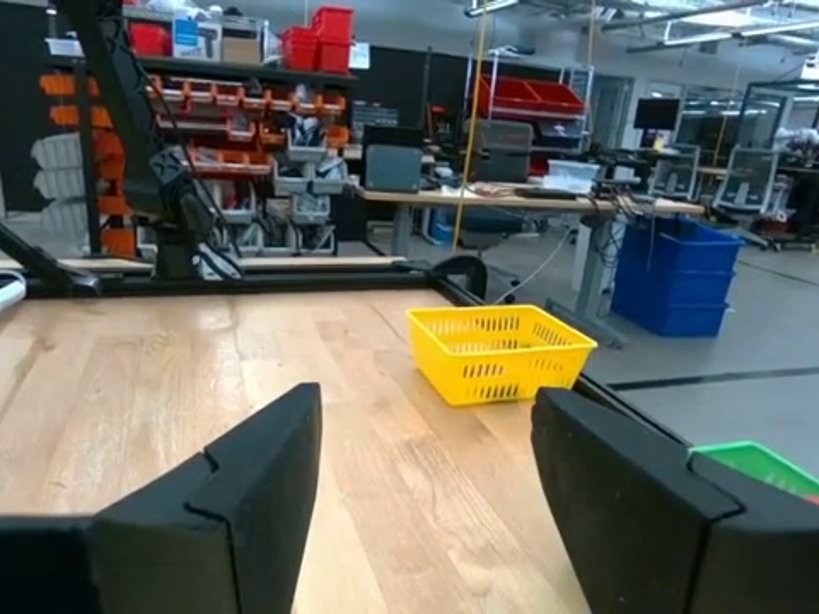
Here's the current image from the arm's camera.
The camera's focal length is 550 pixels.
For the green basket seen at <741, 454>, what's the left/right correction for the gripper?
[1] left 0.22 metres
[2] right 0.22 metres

[2] right 0.22 metres

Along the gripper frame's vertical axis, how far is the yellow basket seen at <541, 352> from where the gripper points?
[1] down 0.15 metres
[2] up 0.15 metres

[1] down 0.15 metres

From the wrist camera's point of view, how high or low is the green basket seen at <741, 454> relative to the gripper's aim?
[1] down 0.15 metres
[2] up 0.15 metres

[1] down 0.15 metres

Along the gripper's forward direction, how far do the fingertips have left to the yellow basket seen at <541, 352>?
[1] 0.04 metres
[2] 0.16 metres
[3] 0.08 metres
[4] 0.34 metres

[4] 0.34 metres

